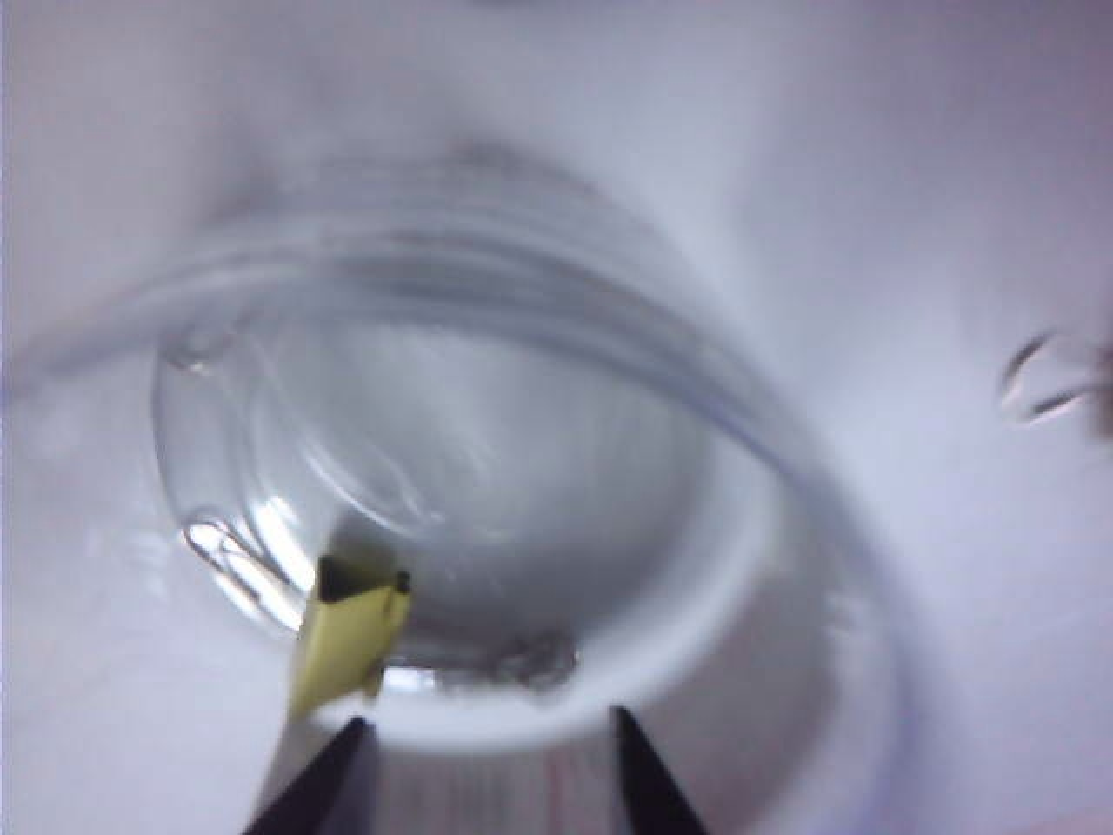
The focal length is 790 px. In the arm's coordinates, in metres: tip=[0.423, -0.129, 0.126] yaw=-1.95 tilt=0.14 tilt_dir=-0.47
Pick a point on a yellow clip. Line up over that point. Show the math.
Yellow clip: pixel (357, 613)
Going straight down, the gripper lands at: (515, 552)
Error right in the picture ≈ -0.025 m
Error up in the picture ≈ -0.007 m
Picture right, in the arm's axes = (cos(yaw), sin(yaw)) = (cos(-1.95), sin(-1.95)) = (-0.370, -0.929)
Picture up, in the arm's axes = (-sin(yaw), cos(yaw)) = (0.929, -0.370)
Move = error right * picture right + error up * picture up = -0.025 * (-0.370, -0.929) + (-0.007) * (0.929, -0.370) = (0.003, 0.026) m
Goal = tip + move = (0.423, -0.129) + (0.003, 0.026) = (0.426, -0.103) m
Distance to move = sqrt(0.003^2 + 0.026^2) = 0.026 m
Already lined up (within 0.02 m)? 0.026 >= 0.02, so no
